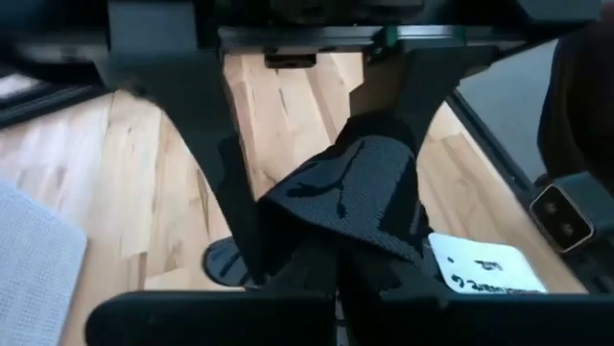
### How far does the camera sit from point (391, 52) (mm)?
100

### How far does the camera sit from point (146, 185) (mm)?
384

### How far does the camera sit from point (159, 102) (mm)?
80

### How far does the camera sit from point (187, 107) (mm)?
83

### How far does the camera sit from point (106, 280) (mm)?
319

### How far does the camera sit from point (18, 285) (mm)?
264

